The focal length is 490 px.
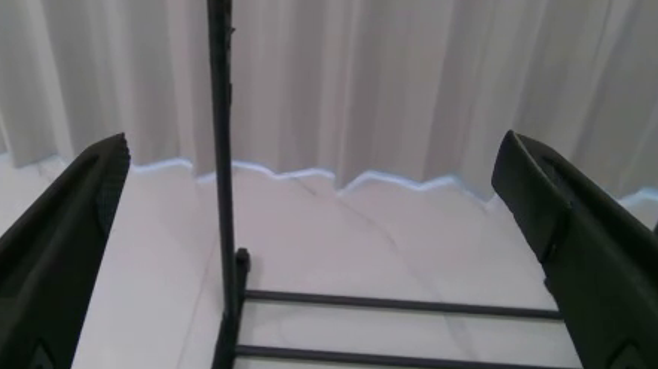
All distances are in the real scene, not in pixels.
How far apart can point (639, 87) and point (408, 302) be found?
0.84 metres

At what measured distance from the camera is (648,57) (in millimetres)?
1272

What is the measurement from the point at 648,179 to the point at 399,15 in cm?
88.3

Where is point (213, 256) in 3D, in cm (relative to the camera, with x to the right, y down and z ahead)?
(-27.1, 16.9, 111.5)

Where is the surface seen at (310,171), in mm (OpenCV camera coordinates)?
(-60, -38, 1451)

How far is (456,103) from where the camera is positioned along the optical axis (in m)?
1.34

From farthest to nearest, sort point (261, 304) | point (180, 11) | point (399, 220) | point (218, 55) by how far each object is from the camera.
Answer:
1. point (399, 220)
2. point (180, 11)
3. point (261, 304)
4. point (218, 55)

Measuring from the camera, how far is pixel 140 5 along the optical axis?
1.16 m

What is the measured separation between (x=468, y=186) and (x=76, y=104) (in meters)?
1.15

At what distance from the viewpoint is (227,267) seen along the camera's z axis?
83.0 cm

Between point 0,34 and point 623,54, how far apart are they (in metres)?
1.57

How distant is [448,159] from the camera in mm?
1452

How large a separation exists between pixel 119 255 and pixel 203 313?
271 millimetres

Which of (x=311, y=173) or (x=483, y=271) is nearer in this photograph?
(x=483, y=271)

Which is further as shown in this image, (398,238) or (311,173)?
(311,173)

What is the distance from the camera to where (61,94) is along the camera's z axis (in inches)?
49.12

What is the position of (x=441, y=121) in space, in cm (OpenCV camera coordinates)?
(30.3, -17.4, 136.4)

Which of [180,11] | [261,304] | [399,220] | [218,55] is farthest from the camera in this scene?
[399,220]

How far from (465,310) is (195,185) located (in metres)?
0.76

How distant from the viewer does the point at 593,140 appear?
142.3 centimetres

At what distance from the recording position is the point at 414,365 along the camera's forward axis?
3.028ft

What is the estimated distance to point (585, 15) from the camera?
3.953 feet

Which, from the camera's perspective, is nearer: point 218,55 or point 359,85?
point 218,55
